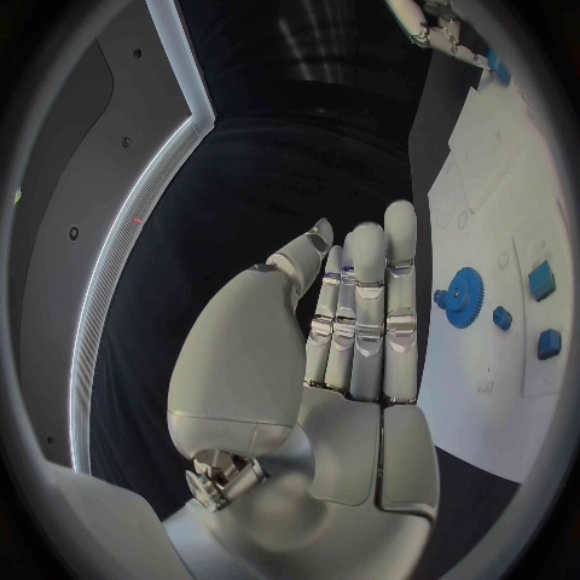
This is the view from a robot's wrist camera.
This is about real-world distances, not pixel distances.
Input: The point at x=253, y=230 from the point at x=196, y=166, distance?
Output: 0.820 metres
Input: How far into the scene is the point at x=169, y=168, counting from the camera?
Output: 0.960 metres
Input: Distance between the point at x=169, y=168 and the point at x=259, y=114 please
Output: 0.788 metres
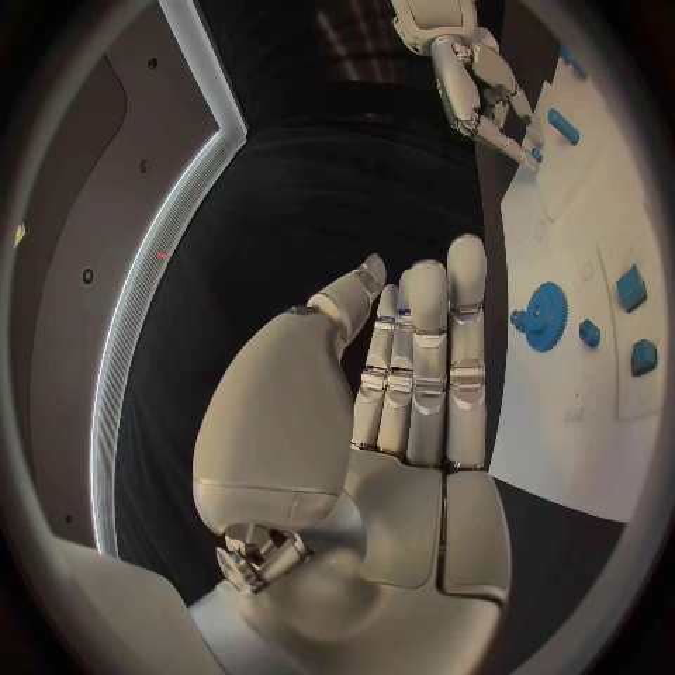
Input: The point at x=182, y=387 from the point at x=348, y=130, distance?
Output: 1.289 metres
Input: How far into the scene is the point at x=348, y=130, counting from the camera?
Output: 0.773 metres
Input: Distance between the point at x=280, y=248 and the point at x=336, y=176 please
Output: 0.347 metres
